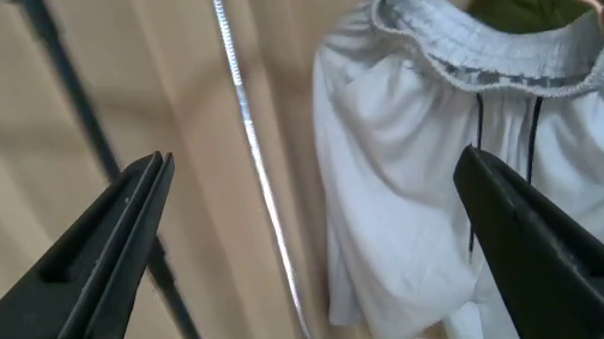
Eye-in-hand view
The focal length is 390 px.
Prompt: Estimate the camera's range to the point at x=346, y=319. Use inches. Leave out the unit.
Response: 35.4

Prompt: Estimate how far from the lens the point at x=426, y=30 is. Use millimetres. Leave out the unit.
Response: 434

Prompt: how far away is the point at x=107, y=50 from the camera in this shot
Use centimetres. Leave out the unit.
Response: 54.2

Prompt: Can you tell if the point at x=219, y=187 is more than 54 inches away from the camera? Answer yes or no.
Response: No

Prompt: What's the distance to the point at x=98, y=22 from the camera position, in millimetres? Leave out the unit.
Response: 524

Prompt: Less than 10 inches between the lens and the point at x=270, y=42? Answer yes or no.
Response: No

